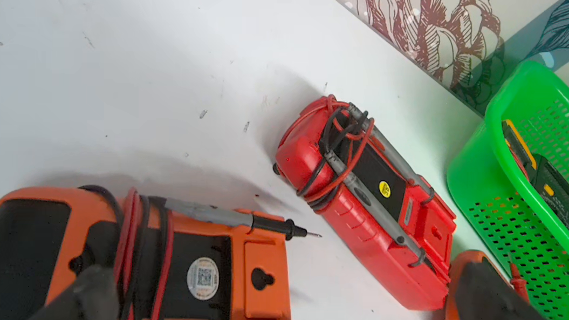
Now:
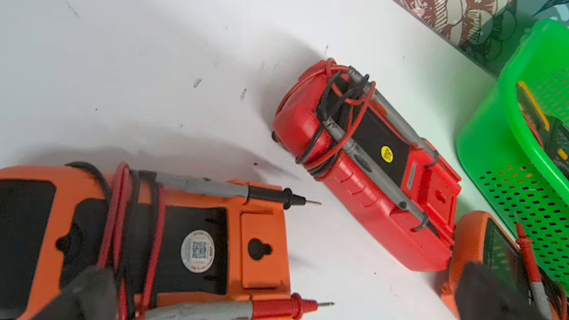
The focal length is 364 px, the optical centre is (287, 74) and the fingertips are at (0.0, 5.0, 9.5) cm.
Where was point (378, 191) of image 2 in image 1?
[377, 226]
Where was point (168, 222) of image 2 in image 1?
[175, 248]
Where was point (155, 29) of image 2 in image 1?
[164, 62]
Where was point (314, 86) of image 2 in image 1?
[315, 120]
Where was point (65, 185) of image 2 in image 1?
[79, 207]
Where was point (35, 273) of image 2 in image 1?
[48, 293]
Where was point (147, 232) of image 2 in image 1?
[156, 257]
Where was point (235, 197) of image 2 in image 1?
[239, 226]
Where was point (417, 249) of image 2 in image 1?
[414, 285]
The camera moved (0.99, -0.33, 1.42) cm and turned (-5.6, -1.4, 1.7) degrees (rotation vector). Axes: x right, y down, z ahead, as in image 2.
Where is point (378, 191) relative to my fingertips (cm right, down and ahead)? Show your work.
Same point in image 1: (377, 226)
Lens distortion: small
With the camera's turn undone = (377, 226) rotated by (5.6, 1.4, -1.7) degrees = (387, 184)
Shift in x = 387 - 378 = 9 px, too small to triangulate
Estimated depth ≈ 26.8 cm
Right of the camera ≈ 6.7 cm
Down from the camera ≈ 8.1 cm
Offset = (right, down, depth) - fingertips = (6.7, 8.1, 26.8) - (0.0, 5.0, 9.5) = (6.7, 3.1, 17.3) cm
If I closed now, would that point be between the fingertips? no
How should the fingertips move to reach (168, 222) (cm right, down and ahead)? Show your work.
Same point in image 1: (175, 248)
Lens distortion: small
With the camera's turn undone = (175, 248) rotated by (5.6, 1.4, -1.7) degrees = (193, 208)
Shift in x = 193 - 168 = 25 px
Pixels from centre = 193 - 287 = -94 px
Depth = (focal length · move right - pixels from centre · move ahead) / shift = (364 · 0.99 - (-94) · 1.42) / 25 = (360.36 - (-133.48)) / 25 = 493.84 / 25 = 19.8 cm
Right of the camera ≈ -6.5 cm
Down from the camera ≈ 7.5 cm
Offset = (right, down, depth) - fingertips = (-6.5, 7.5, 19.8) - (0.0, 5.0, 9.5) = (-6.5, 2.5, 10.3) cm
If I closed now, would that point be between the fingertips? no
